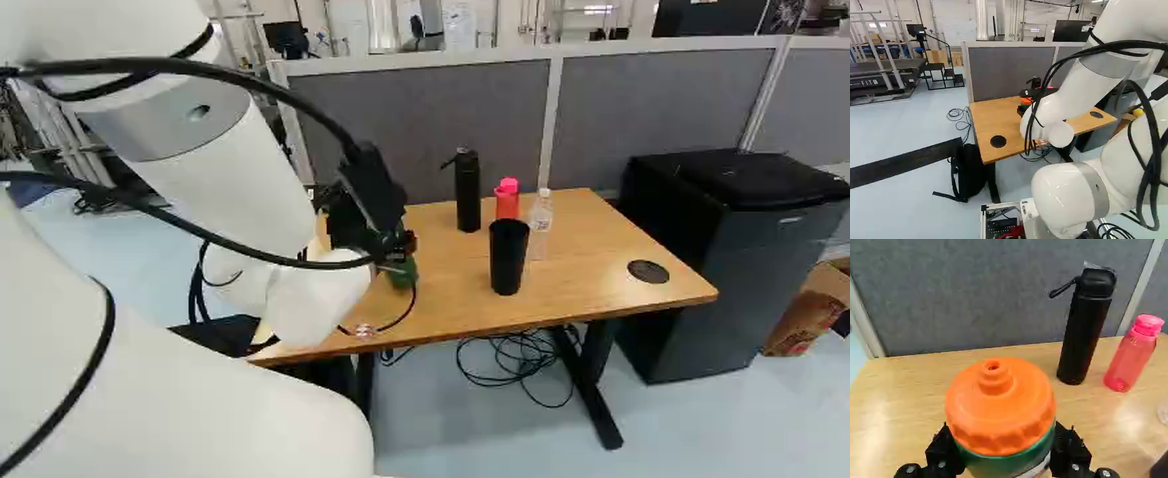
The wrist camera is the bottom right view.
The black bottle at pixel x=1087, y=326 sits 388 millimetres from the camera.
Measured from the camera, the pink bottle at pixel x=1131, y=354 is 401 millimetres away.
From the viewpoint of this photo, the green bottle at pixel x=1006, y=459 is 89 millimetres away.
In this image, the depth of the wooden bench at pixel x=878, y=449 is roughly 297 millimetres.
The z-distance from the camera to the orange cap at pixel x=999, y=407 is 89 millimetres.
